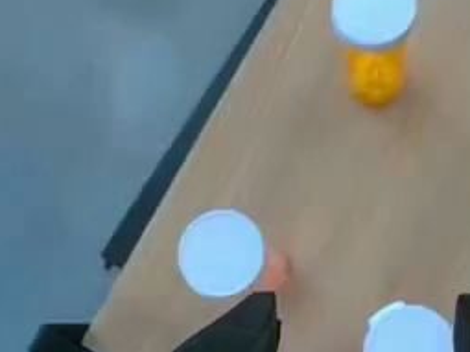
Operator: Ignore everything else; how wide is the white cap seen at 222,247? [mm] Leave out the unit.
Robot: 25
